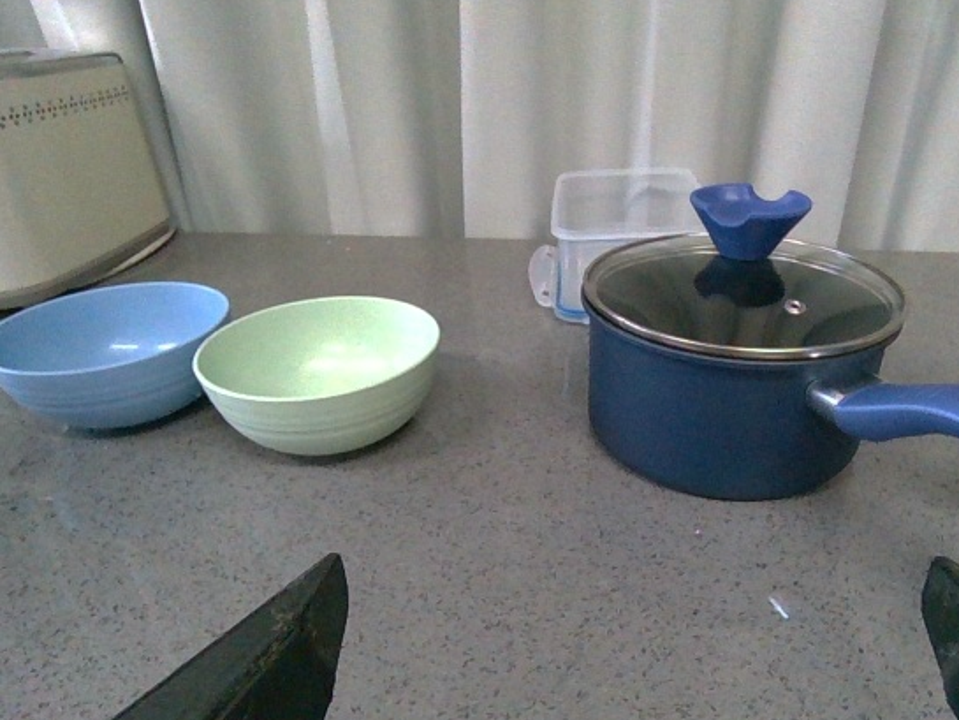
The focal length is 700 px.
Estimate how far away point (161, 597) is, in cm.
30.2
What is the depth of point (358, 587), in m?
0.307
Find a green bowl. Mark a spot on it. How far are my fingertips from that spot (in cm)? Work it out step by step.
Where the fingertips would meet: pixel (618, 574), depth ≈ 10.0 cm
Green bowl: pixel (314, 377), depth ≈ 44.6 cm
Ahead = object depth − fingertip depth = 44.6 − 10.0 = 34.6 cm
Right of the fingertips ≈ -16.7 cm
Down from the fingertips ≈ -4.8 cm
Total distance = √(ahead² + right² + down²) = √(34.6² + (-16.7)² + (-4.8)²) = 38.7 cm
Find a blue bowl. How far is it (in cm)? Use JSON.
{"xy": [80, 374], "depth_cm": 36.3}
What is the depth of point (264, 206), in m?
0.756
